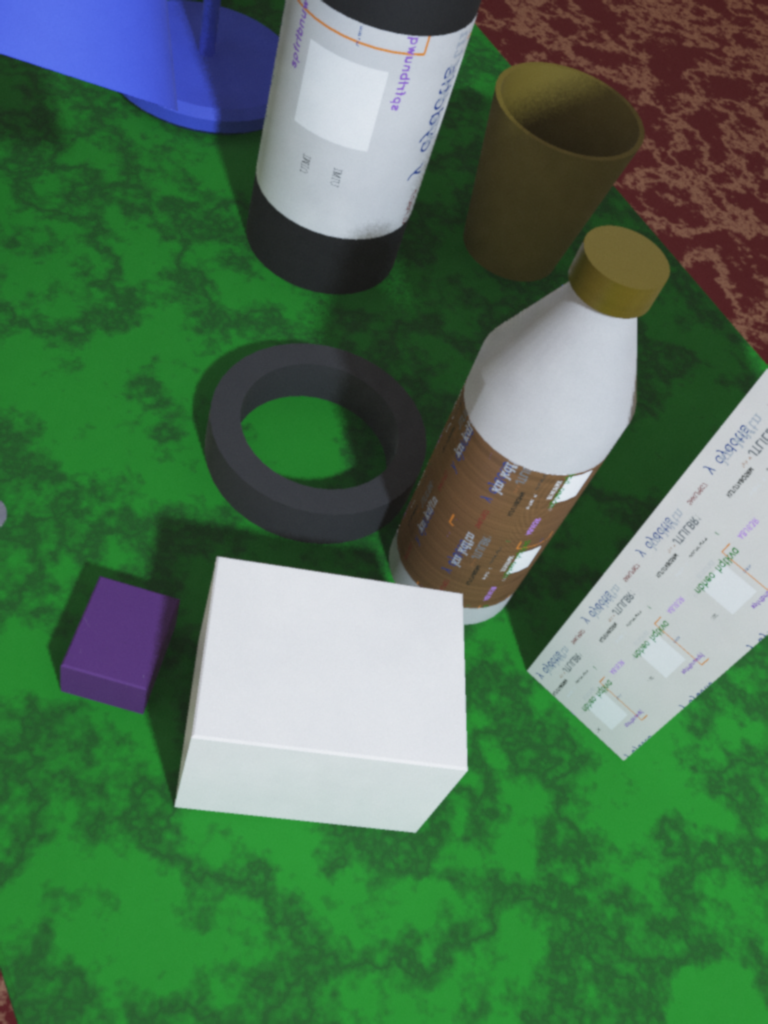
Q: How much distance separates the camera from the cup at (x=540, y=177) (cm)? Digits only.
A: 54.9
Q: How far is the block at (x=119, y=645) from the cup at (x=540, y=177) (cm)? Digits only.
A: 33.4
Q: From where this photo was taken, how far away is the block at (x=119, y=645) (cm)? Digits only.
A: 39.4
